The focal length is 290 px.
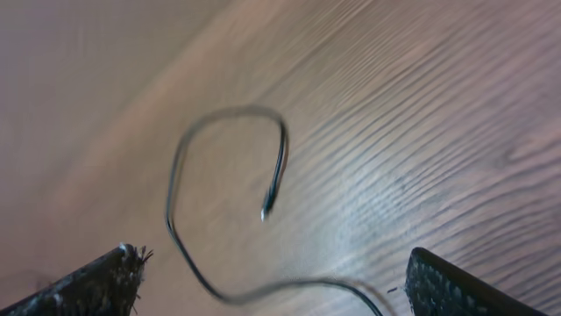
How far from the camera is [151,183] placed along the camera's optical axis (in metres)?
0.41

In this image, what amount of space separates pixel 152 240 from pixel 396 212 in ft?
1.01

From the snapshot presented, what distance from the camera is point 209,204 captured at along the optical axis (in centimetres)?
35.1

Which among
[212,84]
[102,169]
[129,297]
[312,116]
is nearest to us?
[129,297]

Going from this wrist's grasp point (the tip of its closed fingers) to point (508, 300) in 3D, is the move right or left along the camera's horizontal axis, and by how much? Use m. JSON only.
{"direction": "right", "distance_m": 0.051}

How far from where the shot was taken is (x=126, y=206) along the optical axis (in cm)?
41.8

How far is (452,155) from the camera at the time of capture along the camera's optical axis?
0.813 feet

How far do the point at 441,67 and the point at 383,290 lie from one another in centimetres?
21.3

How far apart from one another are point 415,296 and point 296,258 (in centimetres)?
20.8

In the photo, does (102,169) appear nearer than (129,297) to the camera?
No

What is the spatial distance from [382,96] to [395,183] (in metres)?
0.09

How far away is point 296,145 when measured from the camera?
0.32m

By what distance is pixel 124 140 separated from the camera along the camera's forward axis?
18.00 inches

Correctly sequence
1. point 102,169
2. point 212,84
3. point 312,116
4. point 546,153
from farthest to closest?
1. point 102,169
2. point 212,84
3. point 312,116
4. point 546,153

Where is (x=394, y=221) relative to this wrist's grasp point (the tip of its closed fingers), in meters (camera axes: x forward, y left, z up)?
(0.161, -0.106, -0.024)

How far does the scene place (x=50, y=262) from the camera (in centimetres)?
46.7

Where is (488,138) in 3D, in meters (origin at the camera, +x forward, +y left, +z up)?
(0.239, -0.179, 0.016)

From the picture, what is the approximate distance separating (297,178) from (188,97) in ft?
0.70

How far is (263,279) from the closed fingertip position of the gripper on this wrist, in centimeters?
22.4

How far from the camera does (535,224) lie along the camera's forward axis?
0.700ft

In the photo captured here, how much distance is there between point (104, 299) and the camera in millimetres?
73

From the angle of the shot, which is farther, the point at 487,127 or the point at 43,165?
the point at 43,165

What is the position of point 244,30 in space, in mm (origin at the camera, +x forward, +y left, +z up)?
(398, 47, 177)

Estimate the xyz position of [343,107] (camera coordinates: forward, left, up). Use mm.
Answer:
(304, -70, 52)

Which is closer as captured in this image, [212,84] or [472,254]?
[472,254]

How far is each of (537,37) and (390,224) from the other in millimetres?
203

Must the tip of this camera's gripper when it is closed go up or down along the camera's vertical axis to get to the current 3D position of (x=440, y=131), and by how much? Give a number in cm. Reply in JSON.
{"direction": "up", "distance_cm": 5.8}
